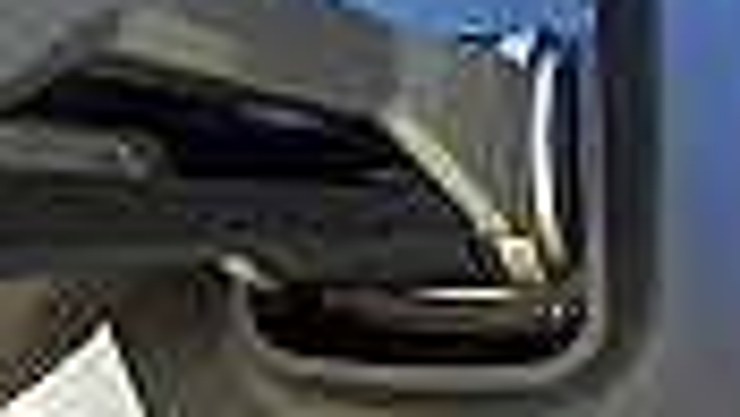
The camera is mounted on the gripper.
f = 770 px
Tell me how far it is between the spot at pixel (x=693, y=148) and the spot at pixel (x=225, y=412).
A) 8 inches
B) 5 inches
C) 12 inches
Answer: C
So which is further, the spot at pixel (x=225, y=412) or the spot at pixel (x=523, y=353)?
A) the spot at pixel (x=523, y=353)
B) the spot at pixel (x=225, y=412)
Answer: B
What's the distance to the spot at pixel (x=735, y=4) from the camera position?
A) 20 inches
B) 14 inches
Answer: B
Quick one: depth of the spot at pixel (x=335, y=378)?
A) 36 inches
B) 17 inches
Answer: B
